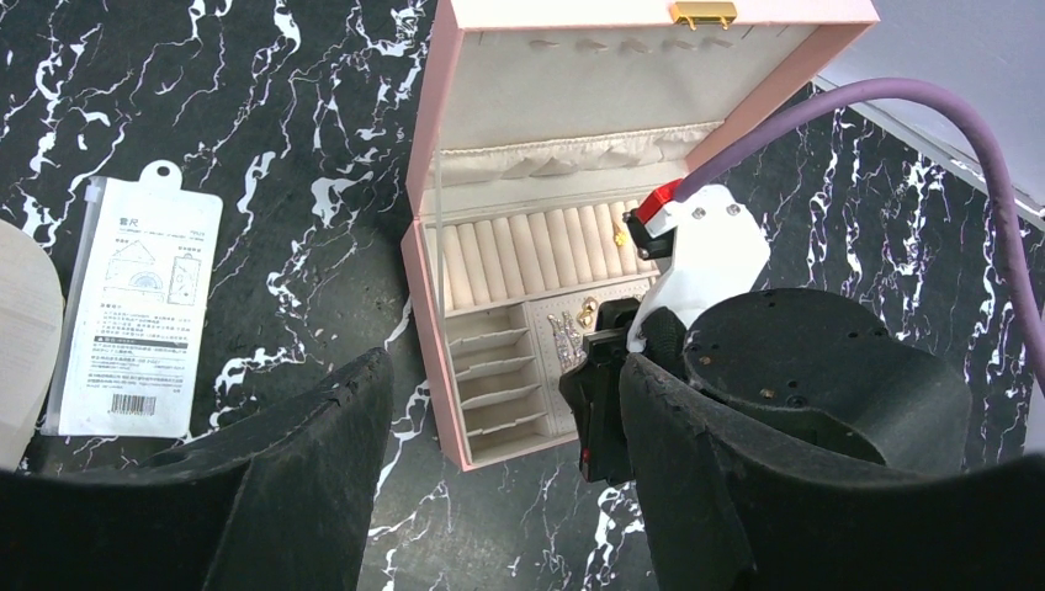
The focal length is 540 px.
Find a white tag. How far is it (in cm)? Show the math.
Position in the image: (125, 384)
Endpoints: (114, 435), (156, 163)
Apparent size = sqrt((156 - 114)**2 + (435 - 163)**2) = 275 px
Physical size ~ 19.1 cm
Depth = focal length * physical size / apparent size = 540 * 19.1 / 275 = 37.5 cm
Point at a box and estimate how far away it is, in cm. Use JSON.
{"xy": [589, 95], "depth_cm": 30.2}
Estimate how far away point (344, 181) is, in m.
0.420
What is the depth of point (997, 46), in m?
0.516
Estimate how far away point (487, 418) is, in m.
0.368
